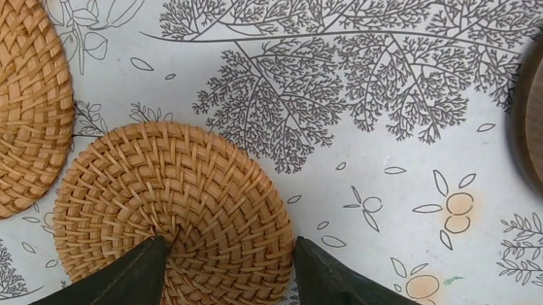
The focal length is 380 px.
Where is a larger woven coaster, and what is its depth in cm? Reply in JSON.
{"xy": [170, 180], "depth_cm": 14.3}
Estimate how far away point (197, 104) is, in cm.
14.0
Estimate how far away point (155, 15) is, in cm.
13.1
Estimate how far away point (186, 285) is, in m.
0.16
